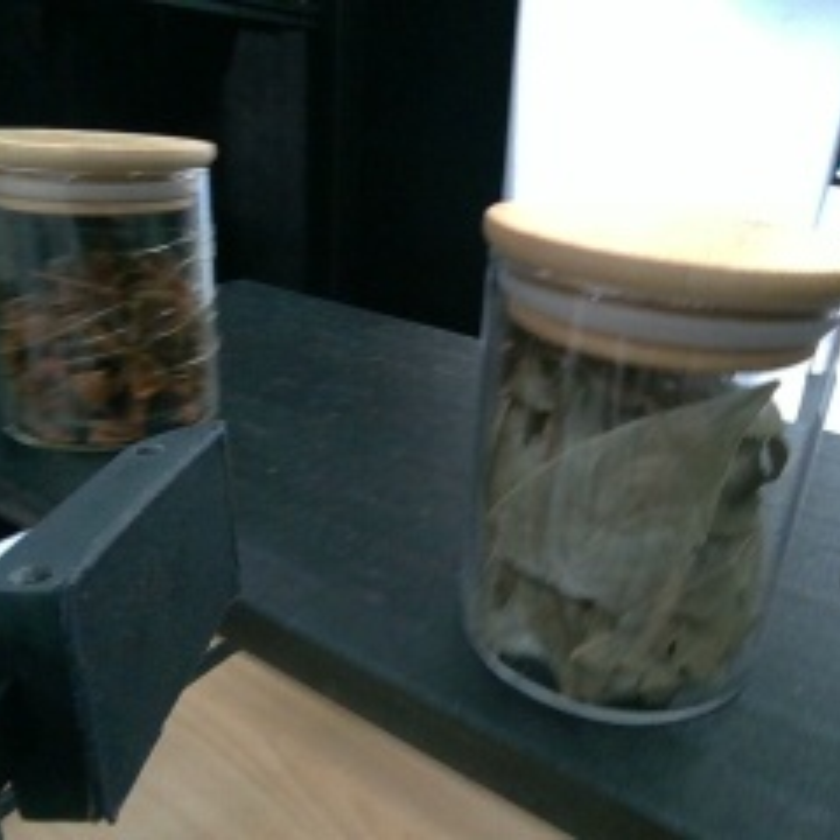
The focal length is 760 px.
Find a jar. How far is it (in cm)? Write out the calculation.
Pixel: (85, 201)
Endpoints: (82, 134), (82, 446)
Span in the image = 446 - 134 = 312 px
True span ≈ 8.6 cm
Depth = focal length * true span / span in the image = 760 * 8.6 / 312 = 20.9 cm
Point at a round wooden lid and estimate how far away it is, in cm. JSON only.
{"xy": [670, 257], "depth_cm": 11.2}
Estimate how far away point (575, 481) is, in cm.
13.0
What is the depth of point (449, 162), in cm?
156.8
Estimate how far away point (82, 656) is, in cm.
6.4
